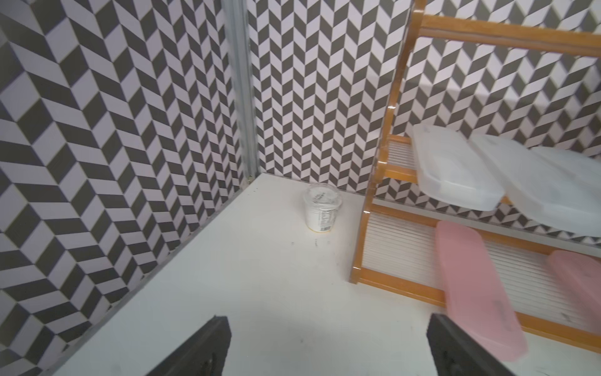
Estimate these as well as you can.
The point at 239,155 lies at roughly 21.4 inches from the camera.
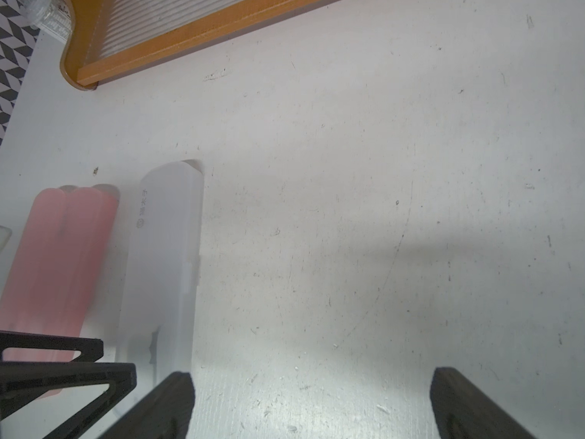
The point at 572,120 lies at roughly 6.1 inches from the camera.
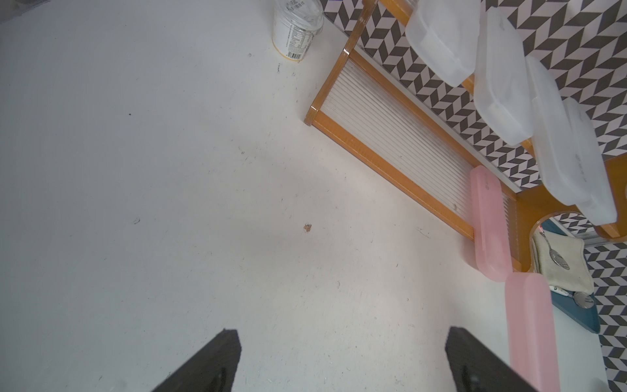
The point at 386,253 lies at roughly 13.0 inches from the camera.
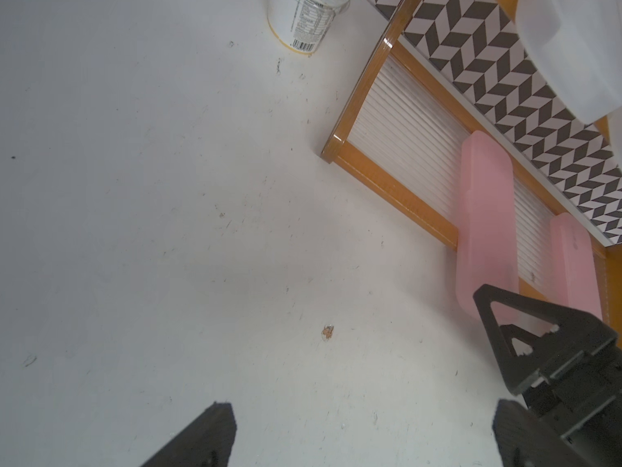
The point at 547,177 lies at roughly 18.9 inches from the camera.
